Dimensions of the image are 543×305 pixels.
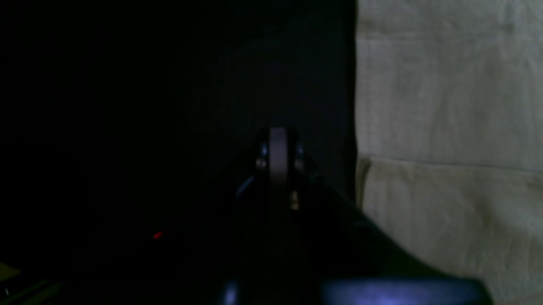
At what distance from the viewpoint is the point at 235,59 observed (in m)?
0.193

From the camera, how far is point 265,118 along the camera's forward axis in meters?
0.191

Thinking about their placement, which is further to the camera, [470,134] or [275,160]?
[470,134]

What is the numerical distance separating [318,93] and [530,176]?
0.164 meters

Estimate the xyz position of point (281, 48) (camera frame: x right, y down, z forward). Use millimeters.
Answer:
(4, -86, 187)

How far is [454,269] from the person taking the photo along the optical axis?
0.171m

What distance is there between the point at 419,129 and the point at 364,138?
41mm

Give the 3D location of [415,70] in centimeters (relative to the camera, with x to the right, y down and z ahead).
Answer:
(10.5, -6.3, 17.3)

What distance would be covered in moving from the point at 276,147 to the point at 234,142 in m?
0.100

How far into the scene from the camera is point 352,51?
179mm

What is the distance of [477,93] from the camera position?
167 millimetres

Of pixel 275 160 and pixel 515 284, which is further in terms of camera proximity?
pixel 515 284

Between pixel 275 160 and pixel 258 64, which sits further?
pixel 258 64

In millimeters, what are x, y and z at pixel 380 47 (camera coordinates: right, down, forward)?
(80, -82, 176)

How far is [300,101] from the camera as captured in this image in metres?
0.186

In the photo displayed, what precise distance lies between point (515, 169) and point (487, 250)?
6.2 centimetres

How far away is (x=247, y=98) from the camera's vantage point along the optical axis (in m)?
0.193

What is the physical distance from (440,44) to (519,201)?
5.02 inches

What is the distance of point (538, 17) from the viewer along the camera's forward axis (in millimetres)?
160

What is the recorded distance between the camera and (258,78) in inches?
7.51

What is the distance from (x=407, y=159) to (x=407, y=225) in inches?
2.01
